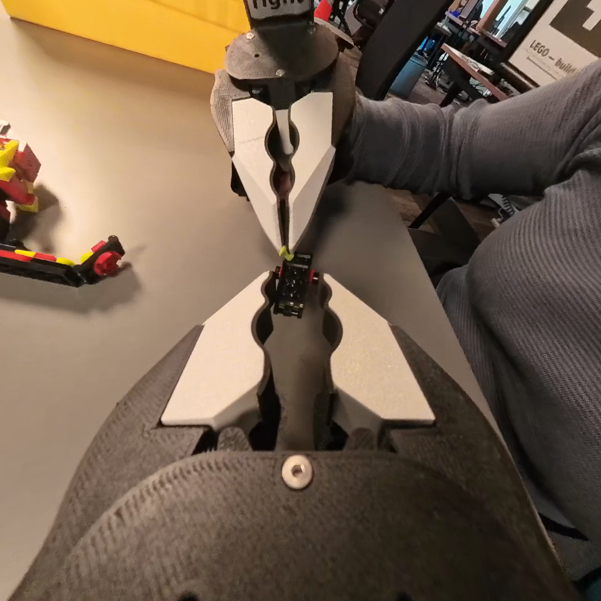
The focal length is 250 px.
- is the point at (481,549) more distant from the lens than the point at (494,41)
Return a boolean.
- False
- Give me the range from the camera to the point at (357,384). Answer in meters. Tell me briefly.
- The point at (357,384) is at a depth of 0.072 meters.
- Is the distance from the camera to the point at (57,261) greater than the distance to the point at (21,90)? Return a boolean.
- False
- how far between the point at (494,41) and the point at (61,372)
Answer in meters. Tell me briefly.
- As the crow flies, the point at (494,41) to the point at (61,372) is 5.859 meters.
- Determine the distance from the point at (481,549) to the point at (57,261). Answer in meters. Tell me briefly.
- Measured in 3D, the distance from the point at (481,549) to the point at (57,261) is 0.193 meters.
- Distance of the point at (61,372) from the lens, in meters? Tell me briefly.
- Measured from the camera, the point at (61,372) is 0.123 meters away.
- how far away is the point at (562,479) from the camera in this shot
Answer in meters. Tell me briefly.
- From the lens, the point at (562,479) is about 0.200 meters away.
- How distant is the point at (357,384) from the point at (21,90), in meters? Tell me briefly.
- Between the point at (21,90) and the point at (357,384), the distance is 0.345 meters.
